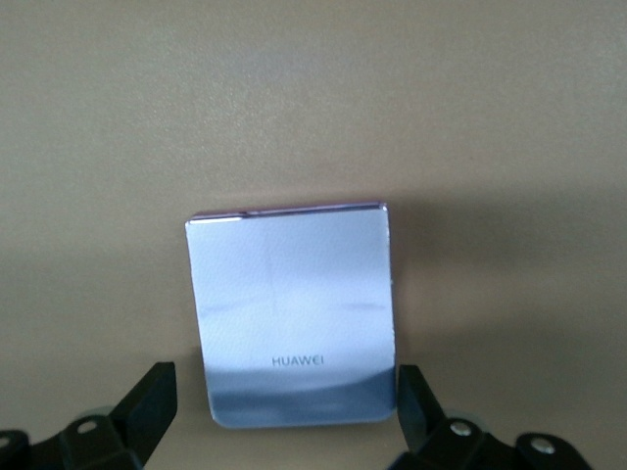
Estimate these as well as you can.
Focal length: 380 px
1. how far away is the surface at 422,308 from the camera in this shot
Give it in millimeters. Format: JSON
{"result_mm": 153}
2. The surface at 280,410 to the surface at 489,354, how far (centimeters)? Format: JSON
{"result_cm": 8.7}
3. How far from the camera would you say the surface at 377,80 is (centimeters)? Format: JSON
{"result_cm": 14.2}
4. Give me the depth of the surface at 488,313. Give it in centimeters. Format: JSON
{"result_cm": 15.1}
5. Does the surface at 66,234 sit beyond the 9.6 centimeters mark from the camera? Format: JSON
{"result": true}
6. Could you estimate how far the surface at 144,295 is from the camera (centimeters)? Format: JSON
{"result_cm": 16.0}
